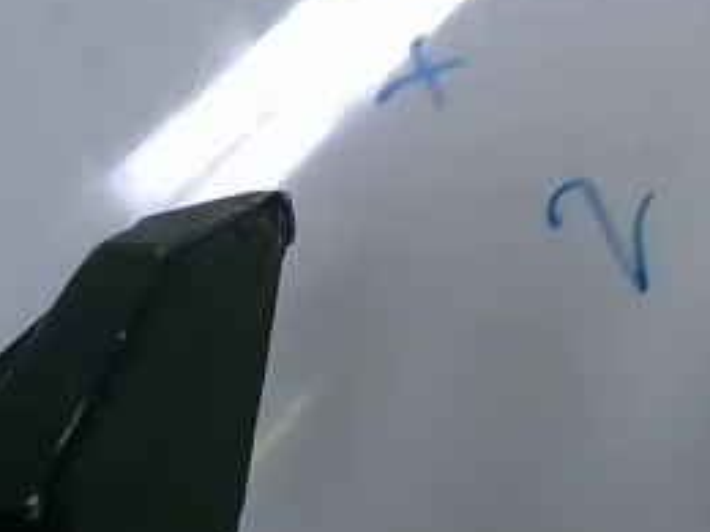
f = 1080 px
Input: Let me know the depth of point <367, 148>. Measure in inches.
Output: I'd estimate 8 in.
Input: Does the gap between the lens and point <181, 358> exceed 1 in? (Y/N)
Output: Y.
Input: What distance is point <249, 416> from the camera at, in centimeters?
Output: It's about 10 cm away.
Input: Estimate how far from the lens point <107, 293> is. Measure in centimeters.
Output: The camera is 8 cm from point <107, 293>.
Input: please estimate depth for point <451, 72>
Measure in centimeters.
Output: Its depth is about 20 cm.
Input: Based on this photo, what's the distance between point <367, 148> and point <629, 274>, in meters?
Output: roughly 0.05 m
